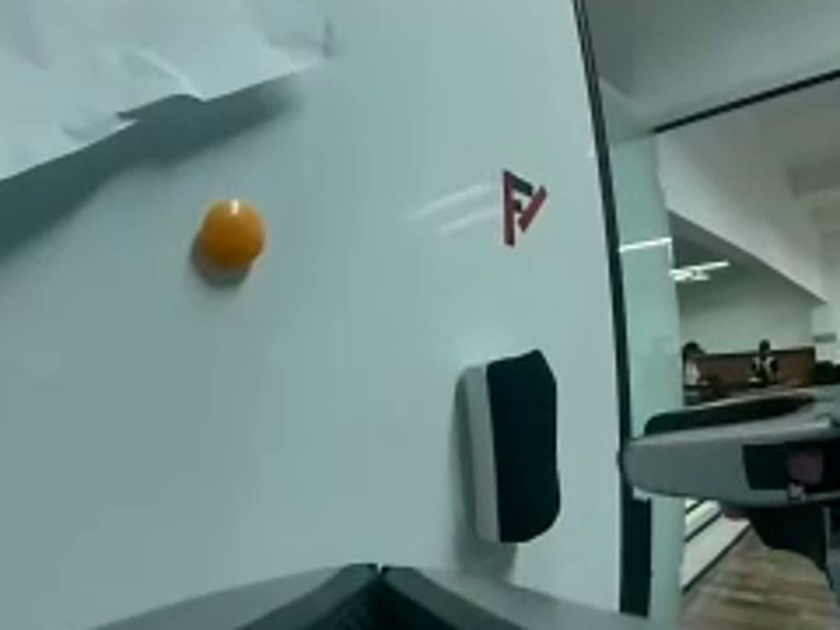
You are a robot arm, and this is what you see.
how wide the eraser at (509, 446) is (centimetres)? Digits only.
5.6

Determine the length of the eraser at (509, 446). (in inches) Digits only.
4.4

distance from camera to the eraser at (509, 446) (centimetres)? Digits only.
30.0

